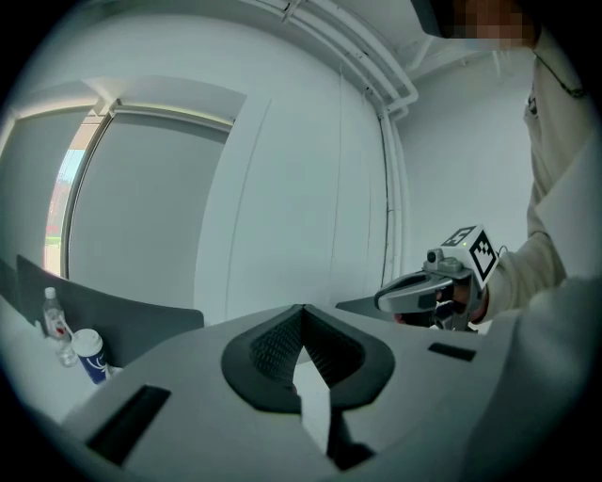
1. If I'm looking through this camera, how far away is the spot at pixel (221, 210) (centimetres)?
38.3 centimetres
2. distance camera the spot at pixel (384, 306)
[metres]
0.163 metres
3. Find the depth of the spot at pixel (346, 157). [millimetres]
755 millimetres
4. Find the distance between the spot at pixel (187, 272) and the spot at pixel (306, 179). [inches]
25.0 inches
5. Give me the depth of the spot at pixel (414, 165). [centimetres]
112.7 centimetres
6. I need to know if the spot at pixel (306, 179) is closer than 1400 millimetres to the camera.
Yes
